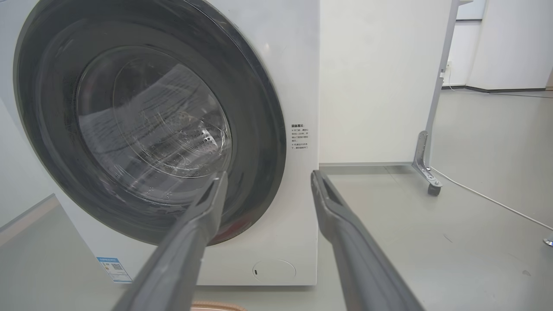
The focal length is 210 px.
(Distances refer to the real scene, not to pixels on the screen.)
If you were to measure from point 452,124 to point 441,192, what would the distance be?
3.307 ft

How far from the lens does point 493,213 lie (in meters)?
0.75

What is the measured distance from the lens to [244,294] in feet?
1.88

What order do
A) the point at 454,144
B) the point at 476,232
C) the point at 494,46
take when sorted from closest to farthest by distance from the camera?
the point at 476,232
the point at 454,144
the point at 494,46

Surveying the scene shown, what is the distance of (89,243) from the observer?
0.51 meters

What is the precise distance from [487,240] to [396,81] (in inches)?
25.26

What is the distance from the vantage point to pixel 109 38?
0.30 m

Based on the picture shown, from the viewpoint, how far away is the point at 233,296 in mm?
568

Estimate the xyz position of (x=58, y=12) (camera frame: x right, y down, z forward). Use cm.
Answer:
(-30.8, -20.2, 27.8)

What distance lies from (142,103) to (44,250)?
887 mm

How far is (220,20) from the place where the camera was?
0.27 meters

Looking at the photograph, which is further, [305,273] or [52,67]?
[305,273]

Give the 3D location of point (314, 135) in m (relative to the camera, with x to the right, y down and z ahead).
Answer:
(0.067, -0.033, 0.365)

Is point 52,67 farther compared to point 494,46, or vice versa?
point 494,46

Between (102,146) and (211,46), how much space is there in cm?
30.8

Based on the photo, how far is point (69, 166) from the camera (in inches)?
15.48

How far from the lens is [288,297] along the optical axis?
1.828ft

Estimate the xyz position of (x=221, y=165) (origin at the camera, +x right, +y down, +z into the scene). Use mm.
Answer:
(-106, 21, 418)

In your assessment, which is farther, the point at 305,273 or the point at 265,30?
the point at 305,273

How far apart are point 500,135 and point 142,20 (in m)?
1.97

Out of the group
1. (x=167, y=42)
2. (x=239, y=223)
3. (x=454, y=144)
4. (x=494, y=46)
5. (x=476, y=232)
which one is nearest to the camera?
(x=167, y=42)

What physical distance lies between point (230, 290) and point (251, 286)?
58mm

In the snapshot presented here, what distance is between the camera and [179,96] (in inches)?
14.94
